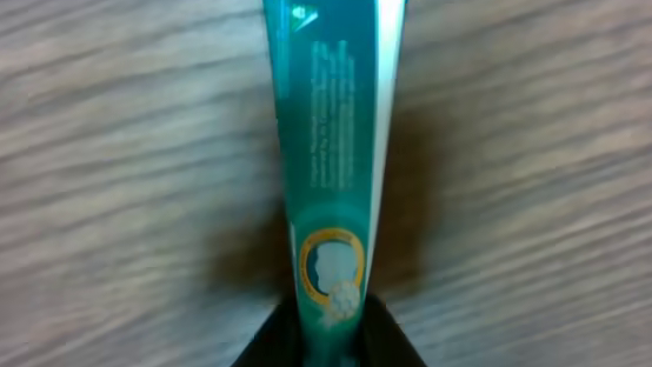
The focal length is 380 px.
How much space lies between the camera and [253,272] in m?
0.102

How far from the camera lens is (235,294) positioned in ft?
0.338

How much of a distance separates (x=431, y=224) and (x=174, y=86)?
0.073 m

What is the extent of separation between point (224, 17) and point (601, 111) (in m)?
0.096

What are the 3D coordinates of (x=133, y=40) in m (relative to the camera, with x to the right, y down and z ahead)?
(-0.046, -0.034, 0.090)

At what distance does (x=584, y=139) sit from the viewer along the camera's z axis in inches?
3.78

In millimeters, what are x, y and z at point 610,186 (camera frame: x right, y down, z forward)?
(74, 1, 99)

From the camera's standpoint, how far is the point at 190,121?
0.308 ft

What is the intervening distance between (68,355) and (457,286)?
0.358 ft

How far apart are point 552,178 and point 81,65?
121 mm

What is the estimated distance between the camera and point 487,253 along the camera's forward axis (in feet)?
0.334

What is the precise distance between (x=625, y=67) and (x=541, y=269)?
0.055 meters

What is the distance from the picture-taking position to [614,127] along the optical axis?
3.76 inches

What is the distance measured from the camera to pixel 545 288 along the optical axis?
0.104 metres

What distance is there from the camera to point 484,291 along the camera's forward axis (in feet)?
0.341

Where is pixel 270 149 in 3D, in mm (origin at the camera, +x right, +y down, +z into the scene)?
(-14, -8, 96)

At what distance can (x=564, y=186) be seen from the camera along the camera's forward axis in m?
0.098
